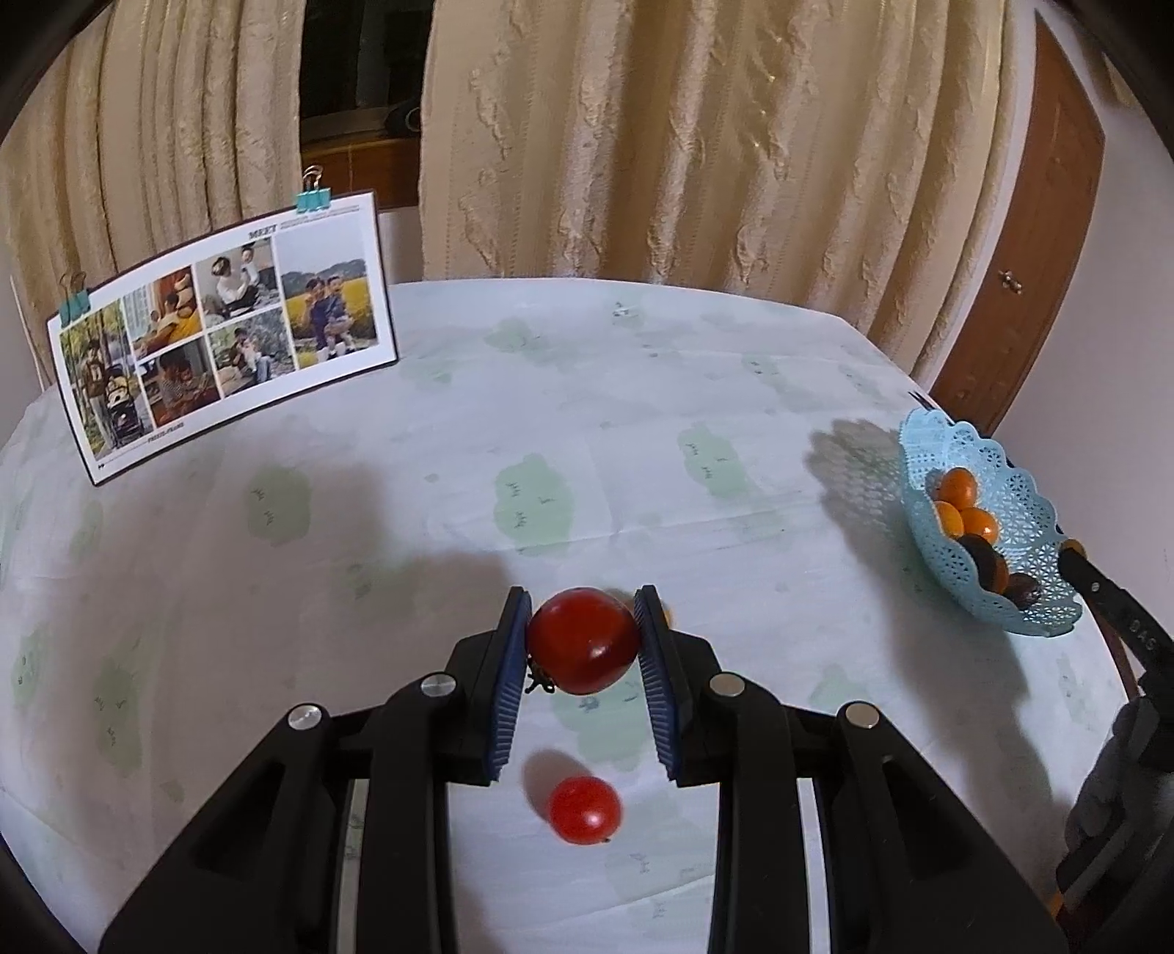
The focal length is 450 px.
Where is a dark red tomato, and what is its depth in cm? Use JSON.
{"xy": [582, 638], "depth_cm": 10.5}
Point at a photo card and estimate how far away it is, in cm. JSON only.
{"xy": [221, 332], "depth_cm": 23.4}
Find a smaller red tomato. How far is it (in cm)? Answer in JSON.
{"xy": [585, 808], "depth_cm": 12.6}
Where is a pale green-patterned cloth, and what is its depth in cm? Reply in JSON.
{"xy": [441, 475], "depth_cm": 25.3}
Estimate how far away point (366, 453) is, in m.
0.258
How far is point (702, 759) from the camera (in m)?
0.065
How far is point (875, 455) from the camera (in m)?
0.328
